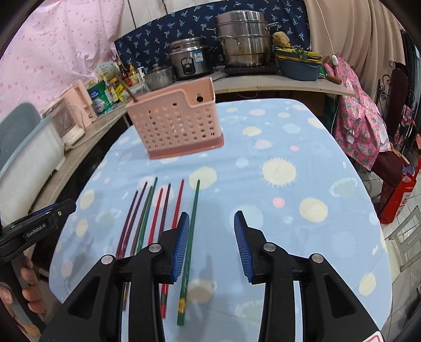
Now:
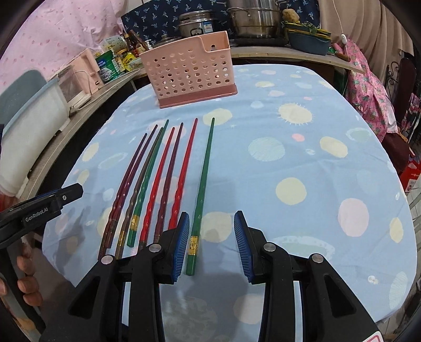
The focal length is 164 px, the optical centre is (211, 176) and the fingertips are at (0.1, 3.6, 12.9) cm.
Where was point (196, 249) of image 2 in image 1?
[184, 307]
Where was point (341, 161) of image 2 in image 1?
[318, 225]
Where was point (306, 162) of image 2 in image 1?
[282, 232]
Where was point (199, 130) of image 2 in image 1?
[185, 194]
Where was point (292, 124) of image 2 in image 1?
[274, 187]
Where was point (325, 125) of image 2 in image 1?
[308, 183]
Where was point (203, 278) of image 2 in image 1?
[193, 324]
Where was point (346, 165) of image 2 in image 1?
[322, 230]
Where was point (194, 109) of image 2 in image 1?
[181, 165]
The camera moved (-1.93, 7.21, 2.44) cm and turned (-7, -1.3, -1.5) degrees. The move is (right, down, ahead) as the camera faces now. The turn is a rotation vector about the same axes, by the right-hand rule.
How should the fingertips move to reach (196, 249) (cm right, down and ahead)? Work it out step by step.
Same point in image 1: (184, 307)
Lens distortion: too large to triangulate
Estimated depth ≈ 14.8 cm
Right of the camera ≈ -1.5 cm
Down from the camera ≈ 7.1 cm
From the fingertips = (right, down, depth) - fingertips = (-1.5, 7.1, 14.8) - (0.1, 3.6, 12.9) = (-1.6, 3.5, 1.9) cm
Is that point where the fingertips would close? no
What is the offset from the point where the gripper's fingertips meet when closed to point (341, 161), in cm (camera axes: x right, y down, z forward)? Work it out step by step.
Same point in image 1: (318, 225)
Lens distortion: too large to triangulate
Estimated depth ≈ 16.9 cm
Right of the camera ≈ 17.5 cm
Down from the camera ≈ -2.1 cm
From the fingertips = (right, down, depth) - fingertips = (17.5, -2.1, 16.9) - (0.1, 3.6, 12.9) = (17.4, -5.7, 4.0) cm
Is that point where the fingertips would close? no
